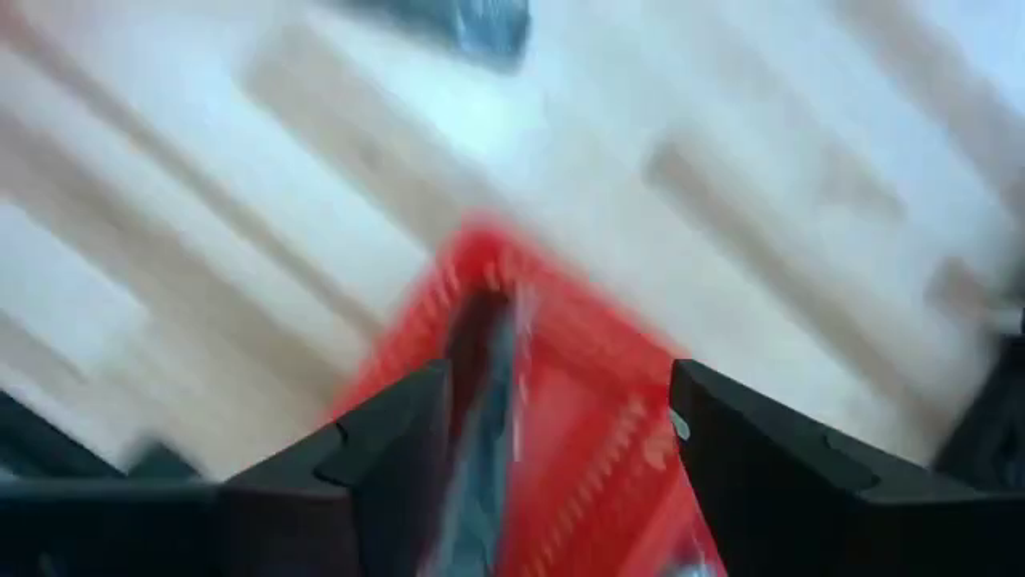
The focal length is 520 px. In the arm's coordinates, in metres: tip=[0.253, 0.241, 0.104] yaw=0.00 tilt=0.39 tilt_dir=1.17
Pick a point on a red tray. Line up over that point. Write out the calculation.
Red tray: pixel (593, 409)
Spot straight below the gripper: (494, 334)
Offset right in the image ≈ 0.044 m
Offset up in the image ≈ -0.034 m
Image right, in the arm's axes = (cos(yaw), sin(yaw)) = (cos(0.00), sin(0.00)) = (1.000, 0.000)
Image up, in the arm's axes = (-sin(yaw), cos(yaw)) = (0.000, 1.000)
Move = offset right · image right + offset up · image up = 0.044 · (1.000, 0.000) + (-0.034) · (0.000, 1.000) = (0.044, -0.034) m
Target = tip + move = (0.253, 0.241) + (0.044, -0.034) = (0.297, 0.207) m
Distance to move = √(0.044² + (-0.034)²) = 0.056 m
Lined up before moving (within 0.02 m)? 0.056 ≥ 0.02, so no
